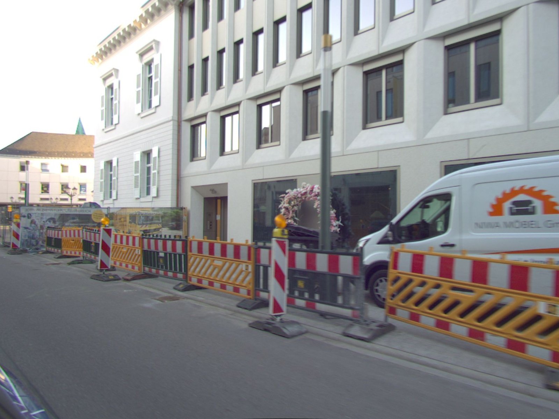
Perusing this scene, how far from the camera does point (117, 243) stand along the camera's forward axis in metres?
9.50

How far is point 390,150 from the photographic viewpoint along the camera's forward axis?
34.5 feet

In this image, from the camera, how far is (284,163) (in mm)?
13534

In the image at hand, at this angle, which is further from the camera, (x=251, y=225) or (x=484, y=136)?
(x=251, y=225)

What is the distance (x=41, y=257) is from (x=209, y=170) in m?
7.65

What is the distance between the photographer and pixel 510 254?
13.3 feet

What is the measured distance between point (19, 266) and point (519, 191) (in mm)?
13264

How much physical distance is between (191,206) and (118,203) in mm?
7941

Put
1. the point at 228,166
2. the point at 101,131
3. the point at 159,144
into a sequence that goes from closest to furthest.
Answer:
the point at 228,166 < the point at 159,144 < the point at 101,131

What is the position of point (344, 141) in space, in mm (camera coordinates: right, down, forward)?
(2181, -2203, 11664)

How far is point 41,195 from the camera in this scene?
2500 inches

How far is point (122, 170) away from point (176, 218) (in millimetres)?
7407

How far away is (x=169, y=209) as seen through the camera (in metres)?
17.9

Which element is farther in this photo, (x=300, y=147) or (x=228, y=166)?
(x=228, y=166)

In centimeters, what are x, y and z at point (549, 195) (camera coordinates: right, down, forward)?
(356, -19, 453)

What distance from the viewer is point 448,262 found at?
4221 millimetres

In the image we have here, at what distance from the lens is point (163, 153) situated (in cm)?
1916

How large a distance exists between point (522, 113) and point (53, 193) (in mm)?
72499

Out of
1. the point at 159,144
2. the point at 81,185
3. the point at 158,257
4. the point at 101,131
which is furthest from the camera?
the point at 81,185

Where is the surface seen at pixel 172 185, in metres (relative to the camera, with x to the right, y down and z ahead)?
(-5.67, -1.22, 18.62)

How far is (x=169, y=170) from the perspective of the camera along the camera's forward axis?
1862cm

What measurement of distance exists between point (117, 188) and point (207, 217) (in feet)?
28.0
